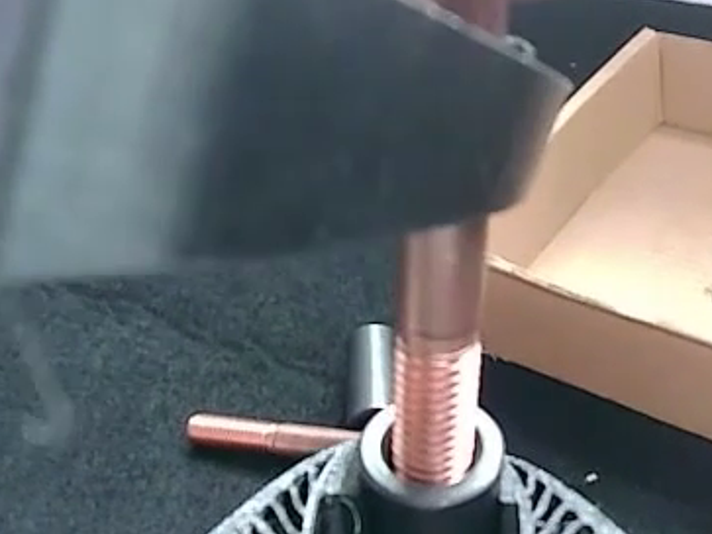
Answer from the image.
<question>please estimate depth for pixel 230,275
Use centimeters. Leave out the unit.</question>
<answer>34</answer>
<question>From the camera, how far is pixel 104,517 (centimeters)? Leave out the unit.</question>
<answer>27</answer>
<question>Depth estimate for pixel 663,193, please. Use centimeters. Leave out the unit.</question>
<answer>34</answer>
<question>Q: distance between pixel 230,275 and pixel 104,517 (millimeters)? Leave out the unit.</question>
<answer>105</answer>
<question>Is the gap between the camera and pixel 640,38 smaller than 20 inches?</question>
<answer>Yes.</answer>
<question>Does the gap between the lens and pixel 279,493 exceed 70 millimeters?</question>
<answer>Yes.</answer>
